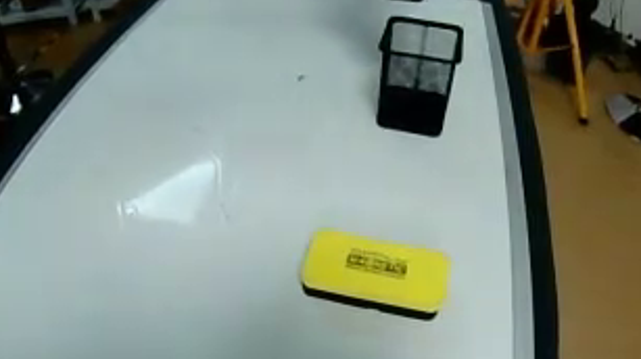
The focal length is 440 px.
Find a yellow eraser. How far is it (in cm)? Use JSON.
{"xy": [353, 270], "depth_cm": 33.0}
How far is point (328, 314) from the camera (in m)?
0.33
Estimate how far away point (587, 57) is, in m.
1.86
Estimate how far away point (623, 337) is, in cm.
112.2
